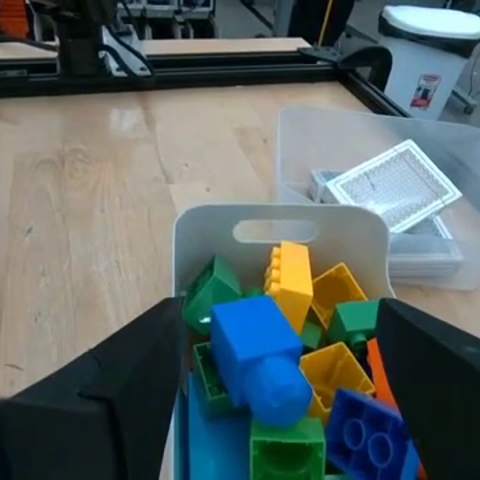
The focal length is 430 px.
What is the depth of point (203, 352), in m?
0.221
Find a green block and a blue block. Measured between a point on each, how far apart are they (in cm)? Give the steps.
Green block: pixel (287, 448), depth: about 17.4 cm
Blue block: pixel (255, 340), depth: about 18.7 cm
Difference in the image plane: about 4.3 cm
Depth difference = 18.7 - 17.4 = 1.3 cm
Distance = sqrt(difference in the image plane^2 + depth difference^2) = sqrt(4.3^2 + 1.3^2) = 4.5 cm
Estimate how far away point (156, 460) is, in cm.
8.1
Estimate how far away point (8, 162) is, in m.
0.418
